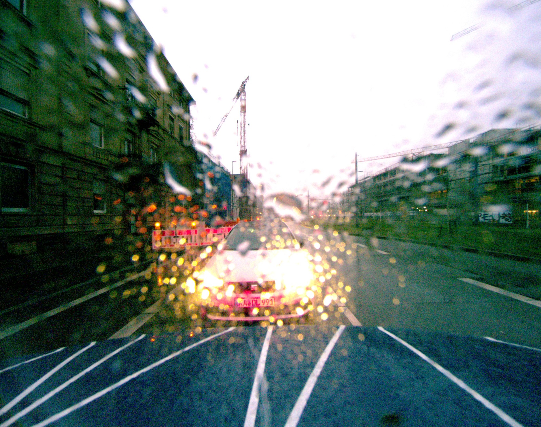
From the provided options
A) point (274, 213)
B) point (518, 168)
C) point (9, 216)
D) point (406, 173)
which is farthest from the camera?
point (406, 173)

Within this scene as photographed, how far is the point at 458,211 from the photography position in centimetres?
5309

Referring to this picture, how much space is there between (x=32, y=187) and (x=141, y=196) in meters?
6.89

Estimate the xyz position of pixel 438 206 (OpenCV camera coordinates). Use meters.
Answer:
(50.73, -2.01, 63.62)

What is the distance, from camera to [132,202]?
50.1 feet

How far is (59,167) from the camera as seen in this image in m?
9.48

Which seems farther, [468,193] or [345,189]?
[468,193]

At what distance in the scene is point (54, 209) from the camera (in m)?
9.31

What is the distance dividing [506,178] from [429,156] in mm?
25724

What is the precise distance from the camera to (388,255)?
802 centimetres

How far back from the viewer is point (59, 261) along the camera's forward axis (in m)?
7.77

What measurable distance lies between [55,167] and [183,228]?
29.5 ft

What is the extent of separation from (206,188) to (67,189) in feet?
49.1

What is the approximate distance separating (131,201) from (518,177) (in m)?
60.2

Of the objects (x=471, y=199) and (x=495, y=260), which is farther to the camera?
(x=471, y=199)

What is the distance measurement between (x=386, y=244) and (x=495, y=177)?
178 feet

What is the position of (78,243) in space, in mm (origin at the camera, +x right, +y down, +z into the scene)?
(-9182, 1456, 10181)

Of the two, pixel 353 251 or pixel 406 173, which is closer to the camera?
pixel 353 251

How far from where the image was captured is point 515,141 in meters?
41.0

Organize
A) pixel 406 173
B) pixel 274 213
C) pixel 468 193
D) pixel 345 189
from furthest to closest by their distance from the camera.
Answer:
pixel 406 173 → pixel 468 193 → pixel 345 189 → pixel 274 213

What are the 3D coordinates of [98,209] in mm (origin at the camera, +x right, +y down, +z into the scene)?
(-9770, -211, 12154)

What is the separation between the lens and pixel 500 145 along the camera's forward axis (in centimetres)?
4319

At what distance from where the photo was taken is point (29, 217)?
8.28 metres
